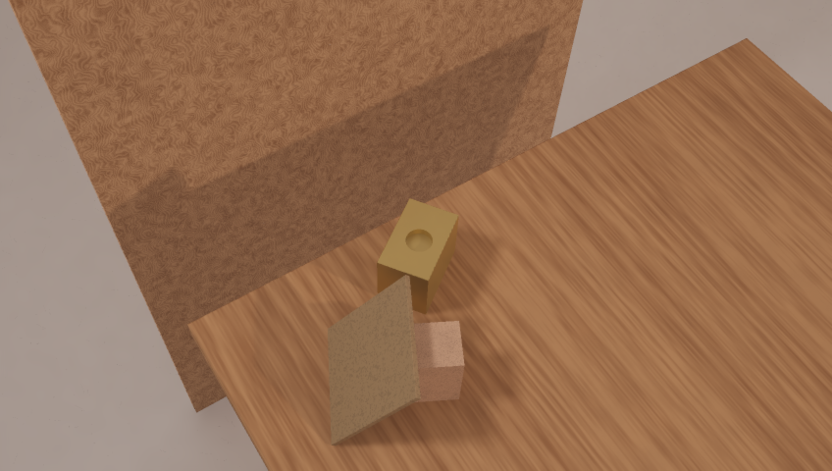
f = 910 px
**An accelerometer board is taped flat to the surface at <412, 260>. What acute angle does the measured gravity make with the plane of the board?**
Roughly 90 deg

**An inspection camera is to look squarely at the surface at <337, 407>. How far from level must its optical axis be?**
Roughly 39 deg

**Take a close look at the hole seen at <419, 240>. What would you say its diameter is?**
Roughly 3.0 centimeters

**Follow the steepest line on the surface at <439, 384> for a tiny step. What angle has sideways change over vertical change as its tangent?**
Roughly 0 deg

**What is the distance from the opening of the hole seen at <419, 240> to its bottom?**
Roughly 0.9 centimeters

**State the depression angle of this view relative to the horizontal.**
Roughly 57 deg

